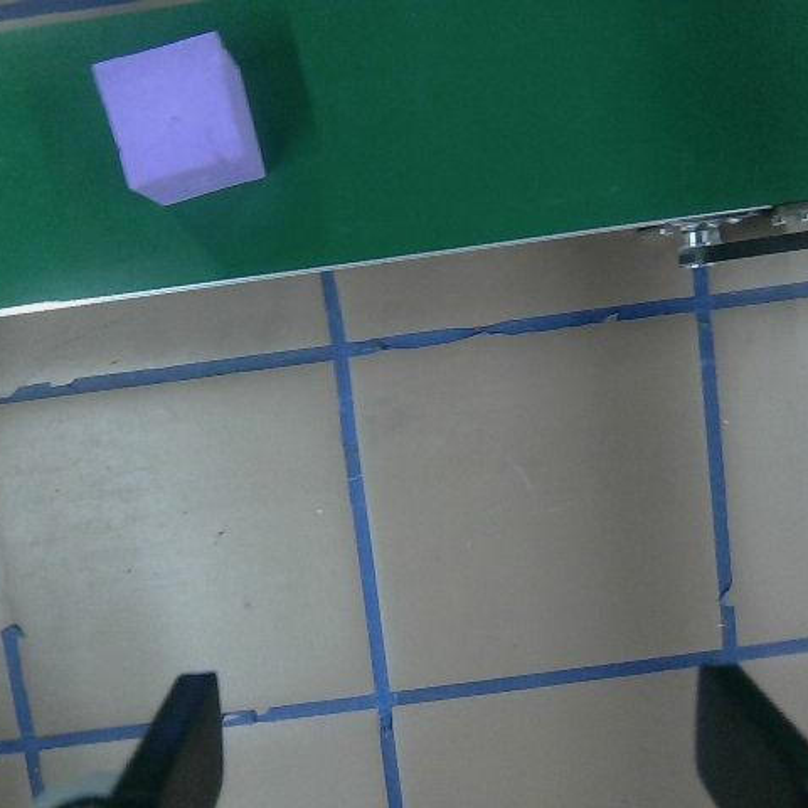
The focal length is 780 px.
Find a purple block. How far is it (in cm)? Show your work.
Position in the image: (174, 100)
Endpoints: (115, 138), (246, 101)
Apparent span = sqrt((246 - 115)^2 + (138 - 101)^2) = 136 px
Real span: about 6.9 cm
Depth = focal length * real span / apparent span = 780 * 6.9 / 136 = 39.6 cm
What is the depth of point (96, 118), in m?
0.42
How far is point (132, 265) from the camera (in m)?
0.42
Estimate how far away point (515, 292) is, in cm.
50.8
